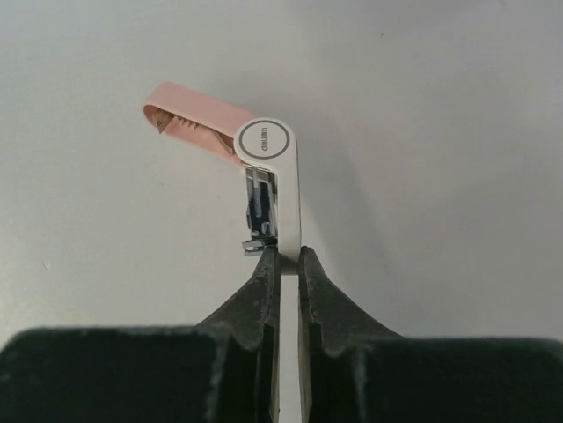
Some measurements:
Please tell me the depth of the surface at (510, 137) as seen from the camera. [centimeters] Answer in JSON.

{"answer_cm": 26.6}

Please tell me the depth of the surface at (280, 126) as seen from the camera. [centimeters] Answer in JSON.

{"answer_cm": 15.8}

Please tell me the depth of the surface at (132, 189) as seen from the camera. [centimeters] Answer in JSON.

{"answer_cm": 21.7}

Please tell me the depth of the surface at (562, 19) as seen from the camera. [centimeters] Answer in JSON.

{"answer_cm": 29.7}

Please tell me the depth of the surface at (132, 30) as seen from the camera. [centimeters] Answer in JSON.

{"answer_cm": 23.5}

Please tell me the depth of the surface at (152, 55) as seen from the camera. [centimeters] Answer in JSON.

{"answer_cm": 23.4}

